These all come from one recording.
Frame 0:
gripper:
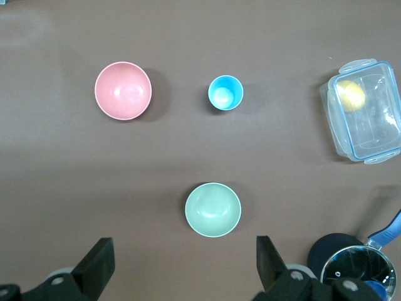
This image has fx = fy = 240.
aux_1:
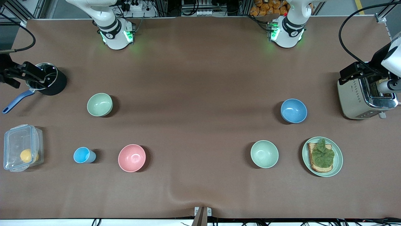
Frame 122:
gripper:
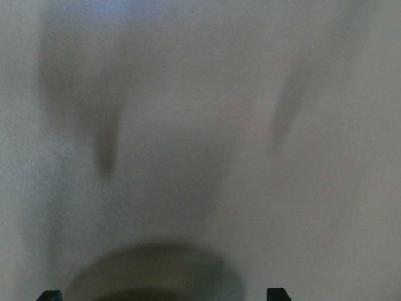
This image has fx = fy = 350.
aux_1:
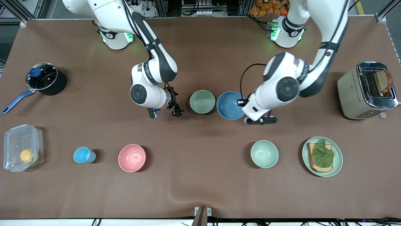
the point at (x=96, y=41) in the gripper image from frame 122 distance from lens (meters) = 0.162
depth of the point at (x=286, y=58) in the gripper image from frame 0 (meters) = 0.600
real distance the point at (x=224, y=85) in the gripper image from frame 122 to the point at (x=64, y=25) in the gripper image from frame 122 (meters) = 0.082
